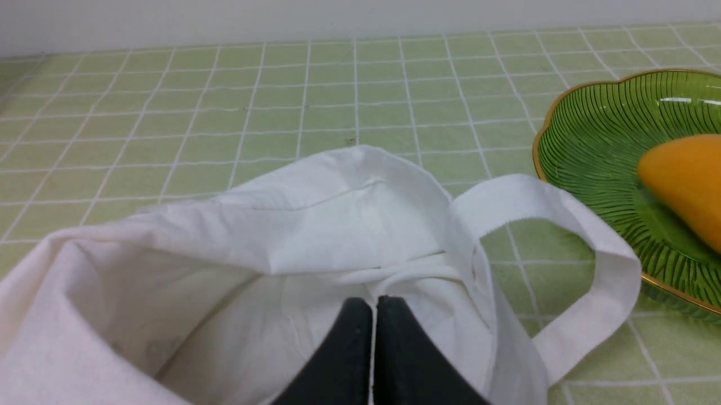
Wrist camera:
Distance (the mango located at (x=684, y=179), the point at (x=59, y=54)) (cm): 58
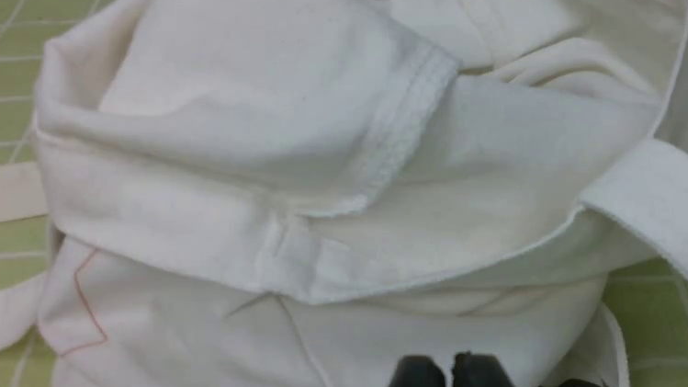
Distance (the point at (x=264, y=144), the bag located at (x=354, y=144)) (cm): 2
